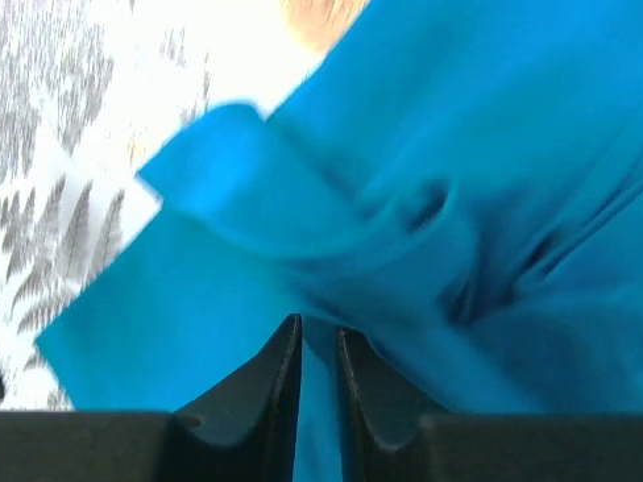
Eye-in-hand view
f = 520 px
Input: Is the teal cloth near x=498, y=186 left or right of the gripper, and by how much?
Output: 4.7 centimeters right
Input: Where along the depth axis is the teal cloth, counting from the camera?
Output: 13.5 centimeters
